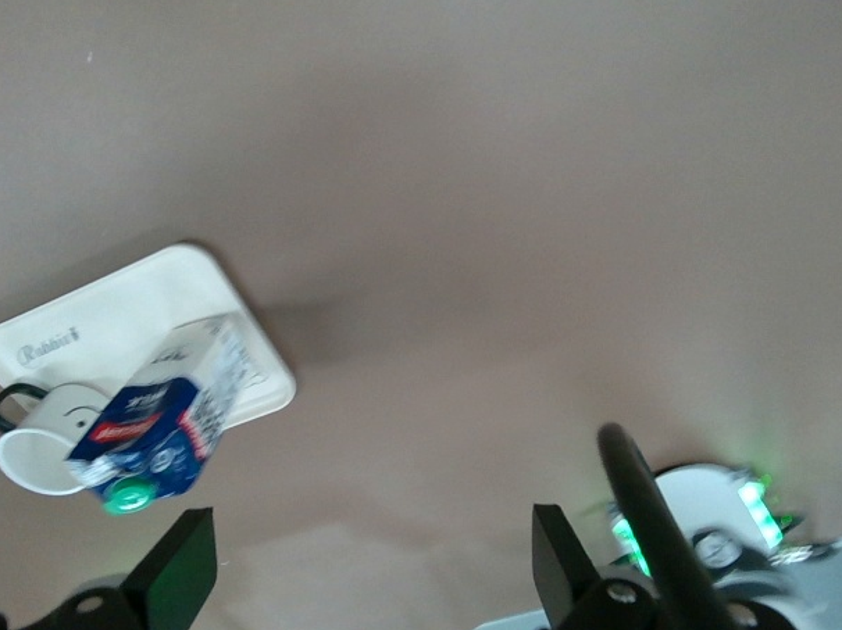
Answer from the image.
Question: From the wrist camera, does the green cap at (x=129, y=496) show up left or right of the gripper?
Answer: Left.

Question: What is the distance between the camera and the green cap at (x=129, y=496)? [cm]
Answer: 40.9 centimetres.

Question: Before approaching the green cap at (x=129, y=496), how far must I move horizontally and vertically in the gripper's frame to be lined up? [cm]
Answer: 20.1 centimetres to the left, 10.4 centimetres down.

